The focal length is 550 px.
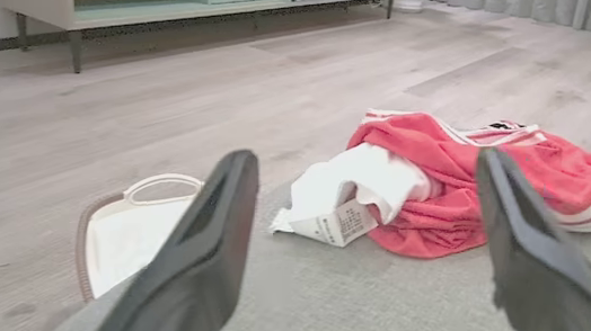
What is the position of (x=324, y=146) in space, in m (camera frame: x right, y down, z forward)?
(0.077, -0.049, 1.429)

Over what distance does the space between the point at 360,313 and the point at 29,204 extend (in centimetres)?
96.9

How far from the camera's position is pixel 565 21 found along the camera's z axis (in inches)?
137.36

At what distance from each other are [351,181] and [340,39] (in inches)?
89.29

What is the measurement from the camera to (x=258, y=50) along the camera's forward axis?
7.432ft

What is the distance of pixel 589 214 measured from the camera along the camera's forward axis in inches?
13.91

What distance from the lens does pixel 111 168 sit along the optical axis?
1267mm

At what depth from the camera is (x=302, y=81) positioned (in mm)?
1914

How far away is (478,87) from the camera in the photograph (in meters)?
2.027

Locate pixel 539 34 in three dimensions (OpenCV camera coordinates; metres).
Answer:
(1.445, -0.776, 3.077)

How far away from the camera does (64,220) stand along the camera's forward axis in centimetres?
108.1

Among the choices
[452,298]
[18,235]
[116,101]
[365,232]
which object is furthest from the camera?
[116,101]

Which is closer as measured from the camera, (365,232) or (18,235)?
(365,232)

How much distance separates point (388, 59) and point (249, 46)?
583mm

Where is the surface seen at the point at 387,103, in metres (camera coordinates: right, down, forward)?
(0.300, -0.203, 1.763)

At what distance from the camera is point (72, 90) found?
66.57 inches

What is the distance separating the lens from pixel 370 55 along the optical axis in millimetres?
2310

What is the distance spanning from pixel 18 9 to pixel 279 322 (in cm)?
187.9

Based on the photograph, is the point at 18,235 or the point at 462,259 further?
the point at 18,235

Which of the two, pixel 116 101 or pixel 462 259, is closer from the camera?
pixel 462 259

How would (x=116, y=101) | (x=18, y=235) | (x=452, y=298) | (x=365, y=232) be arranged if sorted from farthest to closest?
(x=116, y=101)
(x=18, y=235)
(x=365, y=232)
(x=452, y=298)

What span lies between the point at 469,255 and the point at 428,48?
2304 mm

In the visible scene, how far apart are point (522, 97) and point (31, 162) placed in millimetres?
1593
